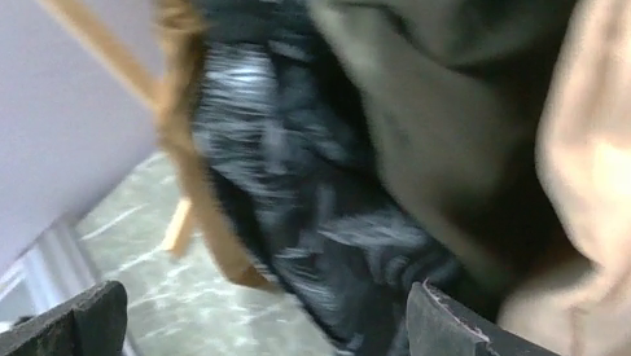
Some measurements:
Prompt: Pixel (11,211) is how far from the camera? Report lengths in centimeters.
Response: 73.3 centimeters, roughly.

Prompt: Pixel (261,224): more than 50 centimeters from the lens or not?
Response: no

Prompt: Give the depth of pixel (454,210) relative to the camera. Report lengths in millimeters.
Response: Maybe 206 millimeters.

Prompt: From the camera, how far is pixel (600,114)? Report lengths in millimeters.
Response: 172 millimeters.

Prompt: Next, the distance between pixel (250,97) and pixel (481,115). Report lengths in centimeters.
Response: roughly 7.5 centimeters

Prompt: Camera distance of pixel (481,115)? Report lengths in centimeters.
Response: The camera is 18.7 centimeters from pixel (481,115).

